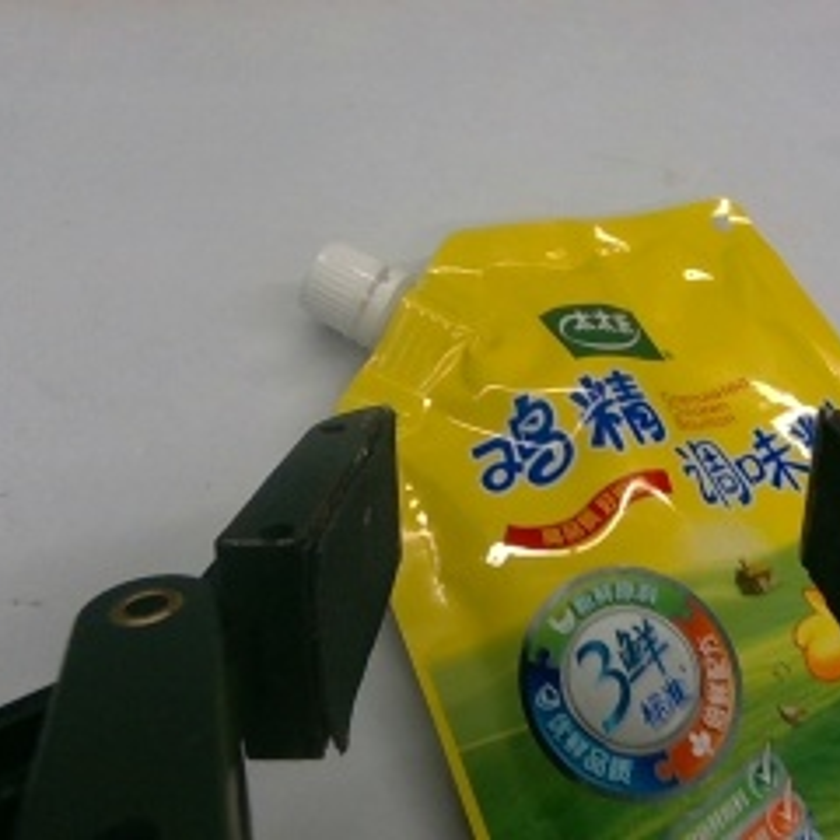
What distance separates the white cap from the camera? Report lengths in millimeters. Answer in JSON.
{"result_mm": 179}
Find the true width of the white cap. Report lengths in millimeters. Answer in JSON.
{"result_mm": 22}
